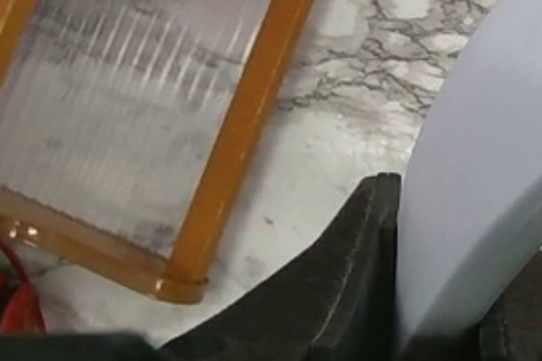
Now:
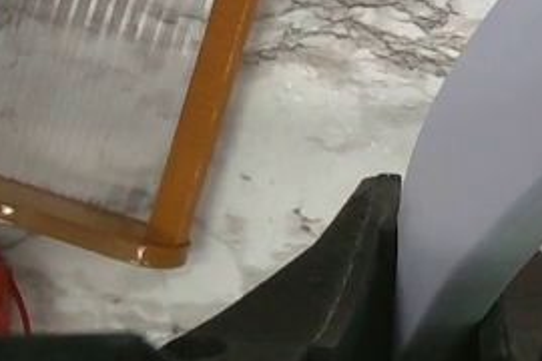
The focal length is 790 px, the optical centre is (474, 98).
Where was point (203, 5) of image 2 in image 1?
[244, 49]
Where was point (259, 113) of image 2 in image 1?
[288, 158]
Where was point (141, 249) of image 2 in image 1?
[159, 282]
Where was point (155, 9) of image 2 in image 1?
[199, 51]
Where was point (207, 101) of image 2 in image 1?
[237, 141]
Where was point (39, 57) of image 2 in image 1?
[88, 91]
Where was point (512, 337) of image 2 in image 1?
on the gripper
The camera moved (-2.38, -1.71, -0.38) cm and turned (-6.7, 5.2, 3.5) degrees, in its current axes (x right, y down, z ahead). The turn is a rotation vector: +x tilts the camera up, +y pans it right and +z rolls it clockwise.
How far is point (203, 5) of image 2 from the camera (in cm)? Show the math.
Match in image 1: (244, 49)
Lens distortion: small
Corrected for the turn = (244, 49) rotated by (6.7, -5.2, -3.5) degrees = (155, -31)
Disparity in x = 155 - 203 = -48 px
Pixels from centre = 155 - 474 = -319 px
Depth = (focal length · move right - pixels from centre · move ahead) / disparity = (790 · (-2.38) - (-319) · (-0.38)) / (-48) = (-1880.2 - 121.22) / (-48) = -2001.42 / (-48) = 41.7 cm
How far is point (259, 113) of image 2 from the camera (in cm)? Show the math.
Match in image 1: (288, 158)
Lens distortion: small
Corrected for the turn = (288, 158) rotated by (6.7, -5.2, -3.5) degrees = (212, 80)
Disparity in x = 212 - 259 = -47 px
Pixels from centre = 212 - 474 = -262 px
Depth = (focal length · move right - pixels from centre · move ahead) / disparity = (790 · (-2.38) - (-262) · (-0.38)) / (-47) = (-1880.2 - 99.56) / (-47) = -1979.76 / (-47) = 42.1 cm
